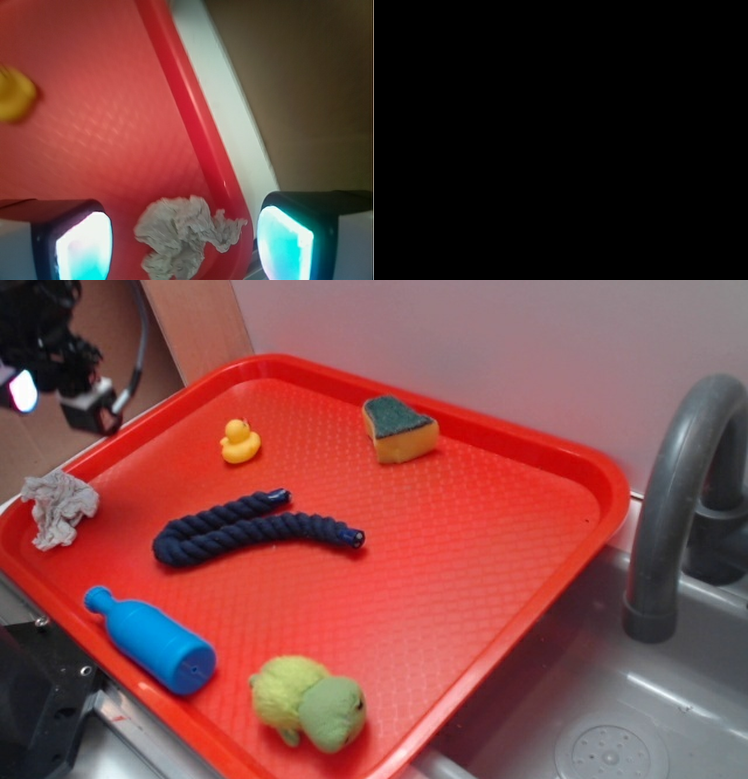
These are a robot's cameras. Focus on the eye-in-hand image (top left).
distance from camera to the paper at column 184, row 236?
The camera is 11.4 centimetres from the paper at column 184, row 236.
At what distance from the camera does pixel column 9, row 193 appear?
The camera is 11.3 centimetres from pixel column 9, row 193.
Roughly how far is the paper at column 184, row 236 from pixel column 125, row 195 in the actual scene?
4.7 centimetres
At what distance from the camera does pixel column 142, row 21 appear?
The depth is 14.5 centimetres.
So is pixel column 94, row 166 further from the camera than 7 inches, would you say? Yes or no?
no
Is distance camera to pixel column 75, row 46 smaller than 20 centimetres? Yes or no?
yes
